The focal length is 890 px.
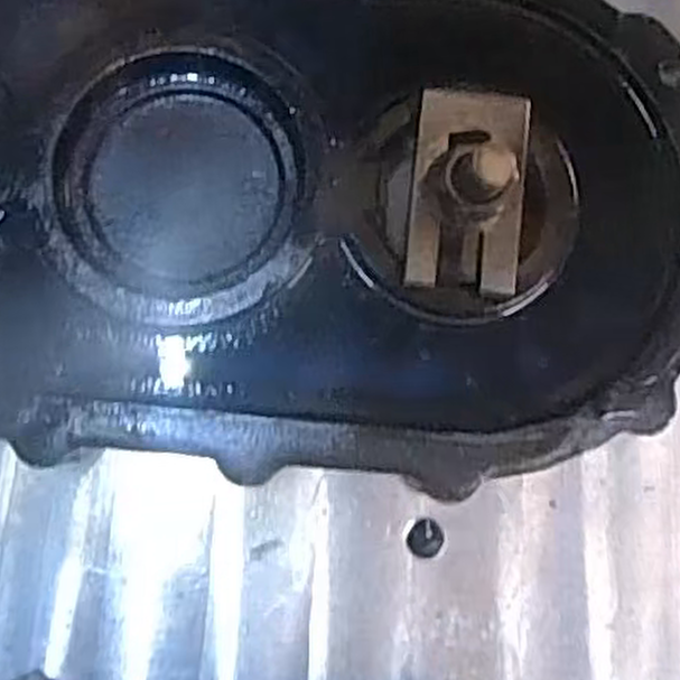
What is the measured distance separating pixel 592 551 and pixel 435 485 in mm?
84

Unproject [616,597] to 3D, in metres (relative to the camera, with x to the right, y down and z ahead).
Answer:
(0.104, 0.094, 0.371)

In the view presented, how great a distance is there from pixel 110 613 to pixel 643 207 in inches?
9.93

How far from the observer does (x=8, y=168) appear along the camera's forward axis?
1.061 feet

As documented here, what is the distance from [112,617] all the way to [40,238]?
0.145 metres

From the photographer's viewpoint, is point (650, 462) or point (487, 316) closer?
point (487, 316)

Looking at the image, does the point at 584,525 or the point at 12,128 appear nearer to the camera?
the point at 12,128

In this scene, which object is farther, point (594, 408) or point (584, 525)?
point (584, 525)

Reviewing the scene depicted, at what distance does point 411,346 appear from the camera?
331 mm

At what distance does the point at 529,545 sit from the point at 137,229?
0.195m

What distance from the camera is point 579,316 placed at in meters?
0.333

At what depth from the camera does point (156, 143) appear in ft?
1.121

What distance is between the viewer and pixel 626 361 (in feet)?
1.087

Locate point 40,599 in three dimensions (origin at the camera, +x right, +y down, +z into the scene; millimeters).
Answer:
(-115, 96, 357)

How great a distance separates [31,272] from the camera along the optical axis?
32.5 cm

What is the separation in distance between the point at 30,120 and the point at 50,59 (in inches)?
0.97

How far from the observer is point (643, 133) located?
0.337 meters

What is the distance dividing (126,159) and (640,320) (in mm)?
203

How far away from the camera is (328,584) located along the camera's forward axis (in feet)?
1.185

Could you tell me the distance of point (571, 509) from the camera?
0.371 m

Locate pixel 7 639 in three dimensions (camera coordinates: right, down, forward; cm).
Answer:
(-12.5, 10.9, 35.1)
